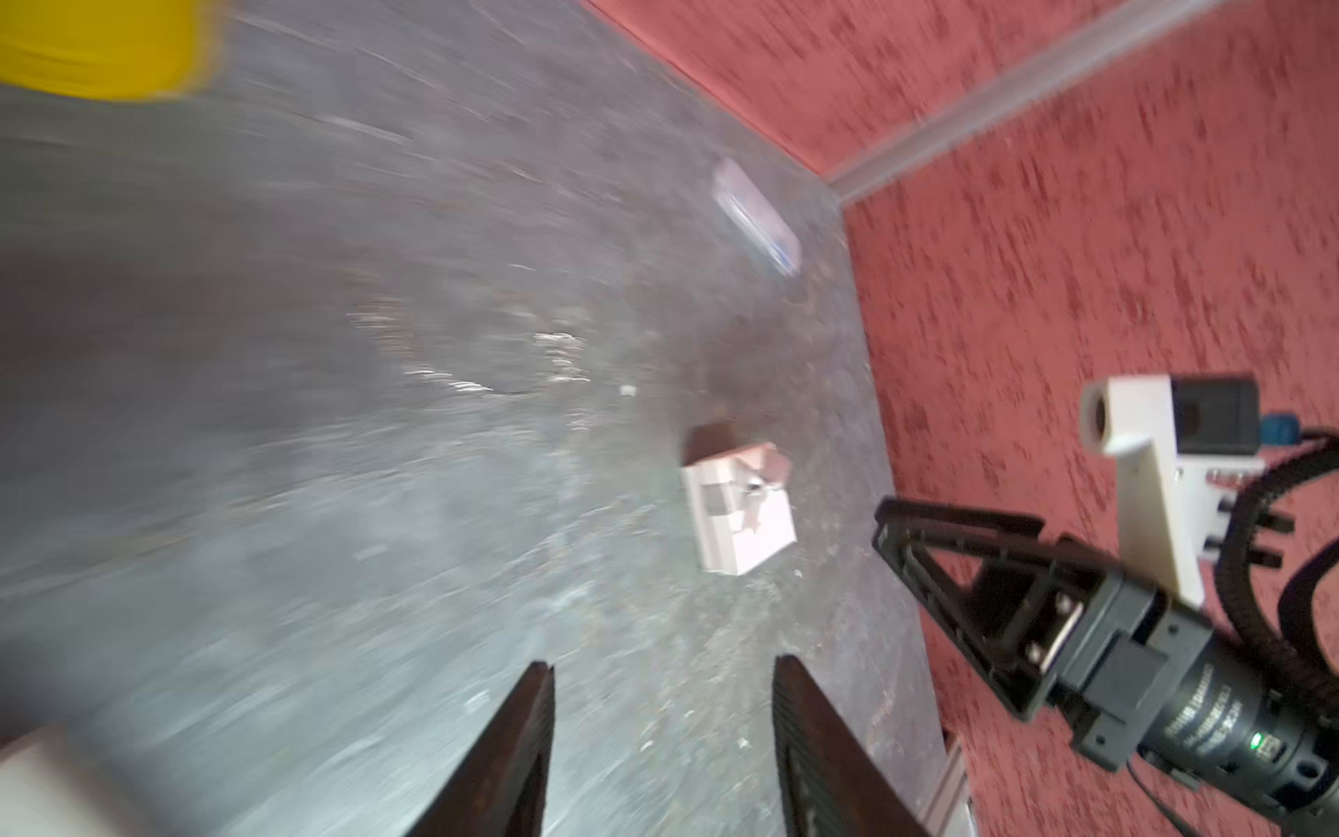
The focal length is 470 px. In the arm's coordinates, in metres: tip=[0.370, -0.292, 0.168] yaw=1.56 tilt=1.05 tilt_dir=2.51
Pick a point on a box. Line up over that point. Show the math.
Box: at (736, 480)
Going straight down, the gripper lands at: (401, 628)
Error right in the image ≈ 0.185 m
Error up in the image ≈ 0.078 m
Image right, in the arm's axes = (cos(yaw), sin(yaw)) = (cos(1.56), sin(1.56)) = (0.011, 1.000)
Image up, in the arm's axes = (-sin(yaw), cos(yaw)) = (-1.000, 0.011)
Move = error right × image right + error up × image up = 0.185 × (0.011, 1.000) + 0.078 × (-1.000, 0.011) = (-0.076, 0.186) m
Target = tip + move = (0.370, -0.292) + (-0.076, 0.186) = (0.294, -0.106) m
Length of the move = √((-0.076)² + 0.186²) = 0.201 m
Already lined up (within 0.02 m)? 0.201 ≥ 0.02, so no
